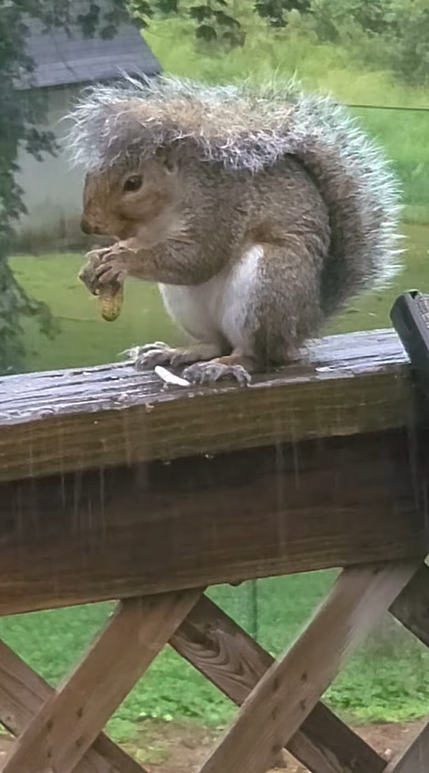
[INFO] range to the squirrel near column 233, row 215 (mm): 1018
